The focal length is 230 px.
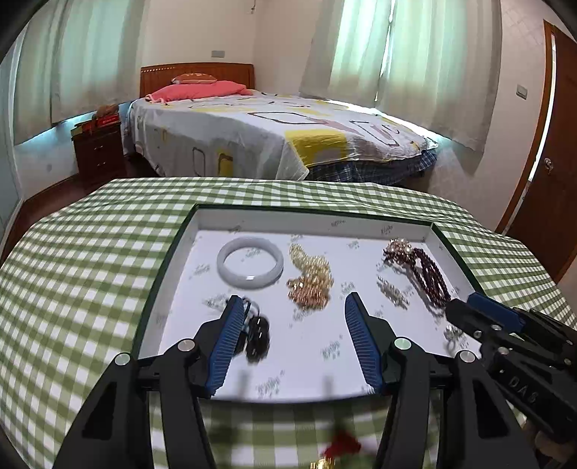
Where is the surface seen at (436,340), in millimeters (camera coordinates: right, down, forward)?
(145, 104, 176)

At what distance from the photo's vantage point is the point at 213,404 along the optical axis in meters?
0.123

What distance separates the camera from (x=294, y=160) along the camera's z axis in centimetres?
47.9

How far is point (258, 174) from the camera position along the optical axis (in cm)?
54.6

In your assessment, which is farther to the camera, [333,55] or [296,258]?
[333,55]

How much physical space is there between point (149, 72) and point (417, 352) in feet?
8.296

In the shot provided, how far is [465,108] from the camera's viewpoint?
3.360 feet

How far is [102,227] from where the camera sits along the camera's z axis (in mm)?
260

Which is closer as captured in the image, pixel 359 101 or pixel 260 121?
pixel 260 121

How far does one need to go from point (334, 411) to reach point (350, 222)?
22.0cm

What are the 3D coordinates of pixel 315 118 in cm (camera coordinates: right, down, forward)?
(9.7, -43.6, 78.2)

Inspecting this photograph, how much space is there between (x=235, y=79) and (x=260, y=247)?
2.724m

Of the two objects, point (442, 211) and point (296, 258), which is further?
point (442, 211)

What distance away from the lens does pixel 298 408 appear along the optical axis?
5.08 inches

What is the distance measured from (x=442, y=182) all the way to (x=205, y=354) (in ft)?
6.092

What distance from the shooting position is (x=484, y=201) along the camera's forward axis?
1227 millimetres

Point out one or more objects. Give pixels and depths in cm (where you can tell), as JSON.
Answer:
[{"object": "bed", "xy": [277, 137], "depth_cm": 48.2}, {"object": "rhinestone brooch", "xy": [393, 291], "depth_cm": 22.7}, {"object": "green checked tablecloth", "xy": [85, 261]}, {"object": "jade bangle", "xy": [250, 262]}, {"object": "white-lined tray", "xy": [314, 224], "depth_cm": 28.6}]

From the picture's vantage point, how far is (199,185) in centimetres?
42.8
